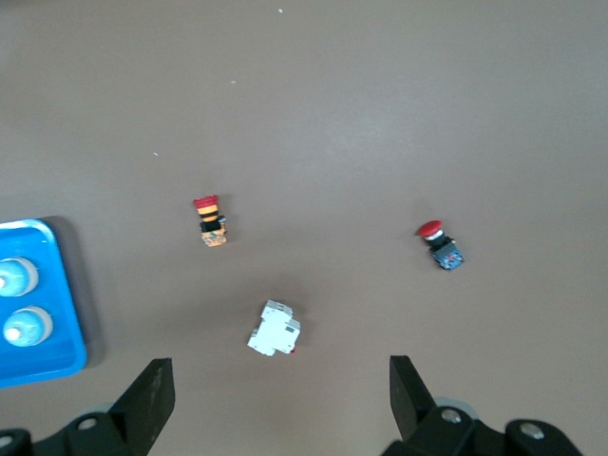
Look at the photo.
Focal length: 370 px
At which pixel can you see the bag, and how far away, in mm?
not visible
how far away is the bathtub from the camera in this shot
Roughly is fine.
can't see any bathtub
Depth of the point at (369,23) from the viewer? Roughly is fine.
approximately 556 millimeters
